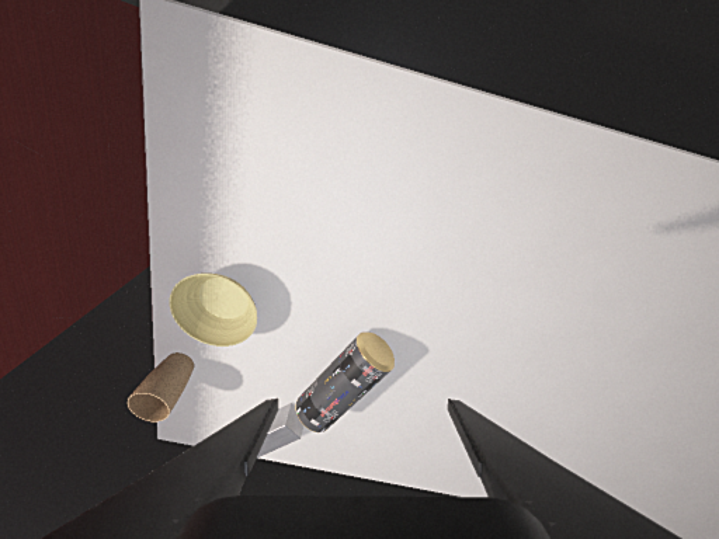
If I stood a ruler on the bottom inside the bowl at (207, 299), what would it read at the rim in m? 0.026
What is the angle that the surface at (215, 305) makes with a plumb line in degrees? 89
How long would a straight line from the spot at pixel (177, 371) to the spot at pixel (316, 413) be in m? 0.171
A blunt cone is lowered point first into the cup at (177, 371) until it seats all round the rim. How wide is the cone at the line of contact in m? 0.043
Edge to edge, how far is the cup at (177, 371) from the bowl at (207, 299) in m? 0.061
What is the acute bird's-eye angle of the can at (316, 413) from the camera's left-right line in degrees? 53
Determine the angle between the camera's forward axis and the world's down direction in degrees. 27
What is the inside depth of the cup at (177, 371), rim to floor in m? 0.066
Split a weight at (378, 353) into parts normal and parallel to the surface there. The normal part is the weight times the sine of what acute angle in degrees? 1
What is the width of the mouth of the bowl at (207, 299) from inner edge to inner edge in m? 0.088
